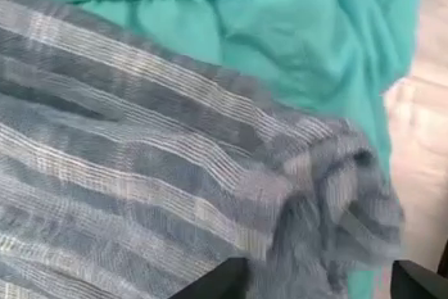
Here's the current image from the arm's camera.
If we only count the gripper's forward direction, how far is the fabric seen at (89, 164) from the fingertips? 2.7 cm
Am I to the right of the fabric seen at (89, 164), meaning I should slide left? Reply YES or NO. YES
